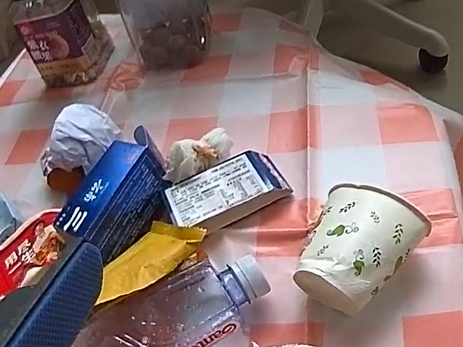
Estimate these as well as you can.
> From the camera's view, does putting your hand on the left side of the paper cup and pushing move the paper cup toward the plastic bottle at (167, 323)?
no
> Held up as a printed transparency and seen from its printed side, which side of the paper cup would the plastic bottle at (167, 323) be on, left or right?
left
